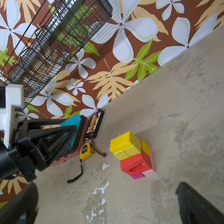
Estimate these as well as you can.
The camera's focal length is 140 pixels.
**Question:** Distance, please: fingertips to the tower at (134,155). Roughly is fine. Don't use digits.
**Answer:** twenty-four centimetres

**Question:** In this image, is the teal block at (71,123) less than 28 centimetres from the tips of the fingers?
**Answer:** yes

